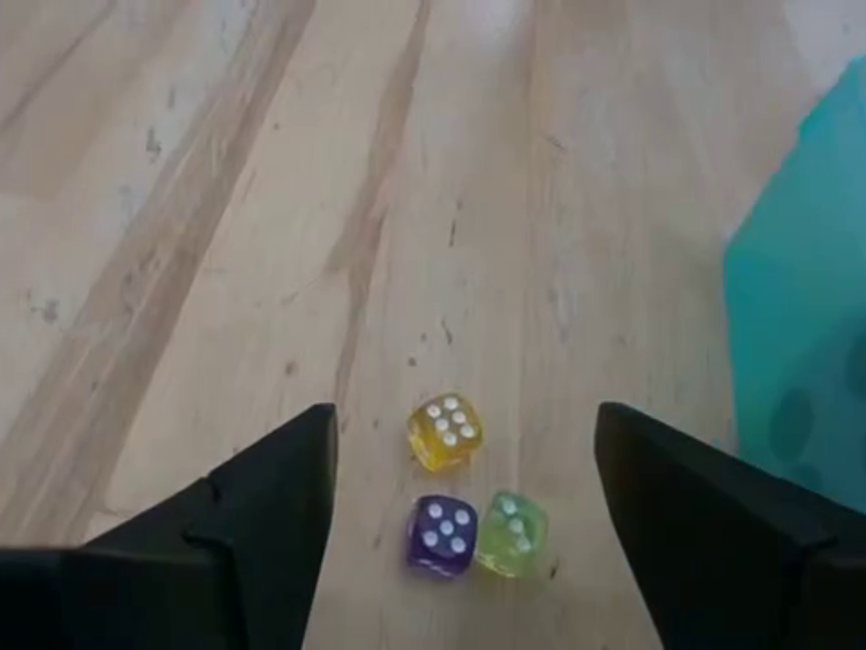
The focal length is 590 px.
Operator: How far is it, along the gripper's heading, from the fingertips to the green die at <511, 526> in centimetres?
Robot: ~0.9 centimetres
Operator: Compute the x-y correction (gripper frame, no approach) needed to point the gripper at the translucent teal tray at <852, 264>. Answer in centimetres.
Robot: 8.7 centimetres to the right and 2.3 centimetres up
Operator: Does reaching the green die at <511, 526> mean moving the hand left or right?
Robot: Right
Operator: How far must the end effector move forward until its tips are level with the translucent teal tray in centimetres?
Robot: ~2.9 centimetres
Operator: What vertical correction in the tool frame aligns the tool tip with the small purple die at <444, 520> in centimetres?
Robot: 2.5 centimetres down
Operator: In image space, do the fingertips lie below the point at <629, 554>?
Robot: No
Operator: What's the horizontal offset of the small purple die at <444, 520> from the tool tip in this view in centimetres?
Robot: 0.3 centimetres to the left
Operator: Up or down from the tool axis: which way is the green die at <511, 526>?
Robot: Down
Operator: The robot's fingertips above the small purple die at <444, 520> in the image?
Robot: Yes
